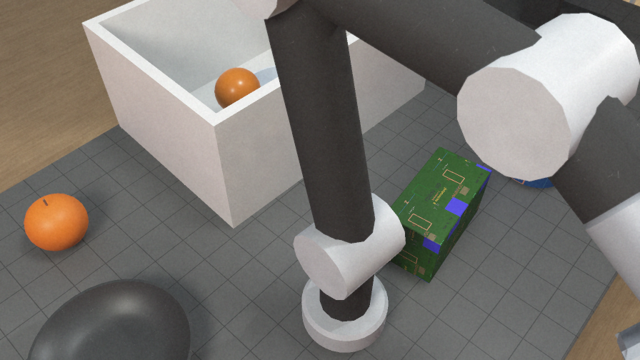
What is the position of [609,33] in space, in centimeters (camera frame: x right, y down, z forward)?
(15.6, -7.9, 29.0)

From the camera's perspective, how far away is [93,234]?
2.141ft

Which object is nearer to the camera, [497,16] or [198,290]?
[497,16]

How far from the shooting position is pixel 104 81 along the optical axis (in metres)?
0.717

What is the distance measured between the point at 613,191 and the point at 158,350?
0.455m

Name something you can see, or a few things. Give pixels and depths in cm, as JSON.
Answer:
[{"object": "box", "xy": [438, 211], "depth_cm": 58.2}]

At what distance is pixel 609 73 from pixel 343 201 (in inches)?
8.15

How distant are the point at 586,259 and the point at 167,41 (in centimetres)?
60.7

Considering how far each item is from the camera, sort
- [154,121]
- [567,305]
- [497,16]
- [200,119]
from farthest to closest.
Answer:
1. [154,121]
2. [567,305]
3. [200,119]
4. [497,16]

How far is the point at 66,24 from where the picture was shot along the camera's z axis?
6.942 ft

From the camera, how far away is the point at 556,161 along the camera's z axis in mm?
278

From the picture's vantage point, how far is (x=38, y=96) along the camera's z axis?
71.93 inches

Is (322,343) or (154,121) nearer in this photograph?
(322,343)

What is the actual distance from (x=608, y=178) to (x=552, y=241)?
41.4 centimetres

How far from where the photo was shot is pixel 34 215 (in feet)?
1.960

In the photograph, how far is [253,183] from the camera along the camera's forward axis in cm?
63.8

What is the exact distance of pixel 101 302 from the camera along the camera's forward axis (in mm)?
573

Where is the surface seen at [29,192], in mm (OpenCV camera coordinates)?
(-376, 16, 696)
